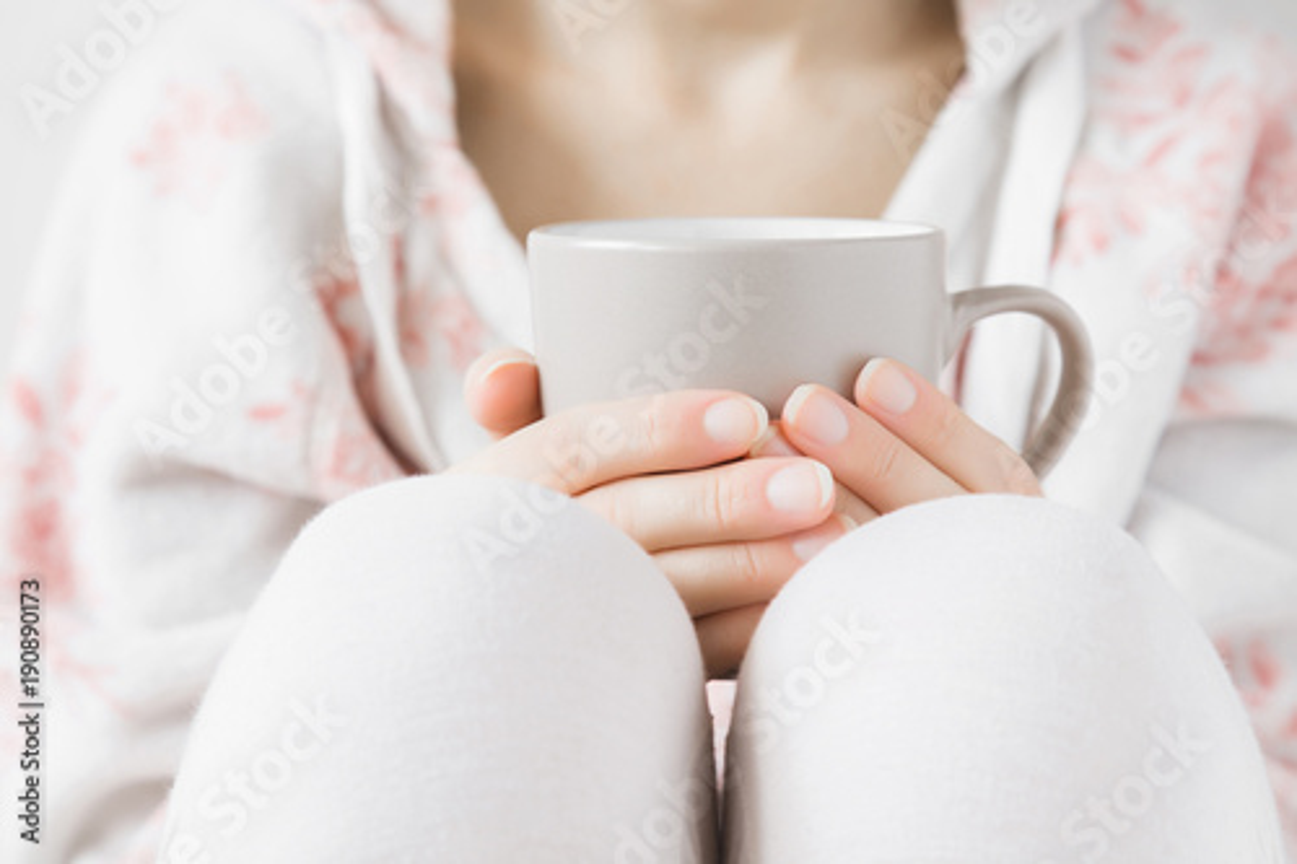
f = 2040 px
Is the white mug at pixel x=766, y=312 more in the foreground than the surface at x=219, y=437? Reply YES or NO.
YES

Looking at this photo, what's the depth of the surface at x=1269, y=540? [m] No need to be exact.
I'd say 0.67 metres.

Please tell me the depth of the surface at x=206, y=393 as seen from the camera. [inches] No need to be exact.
Roughly 26 inches from the viewpoint.

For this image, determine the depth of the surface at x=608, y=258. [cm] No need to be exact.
Around 45 centimetres.

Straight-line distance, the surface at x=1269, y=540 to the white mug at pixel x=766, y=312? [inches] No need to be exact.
Looks like 11 inches.

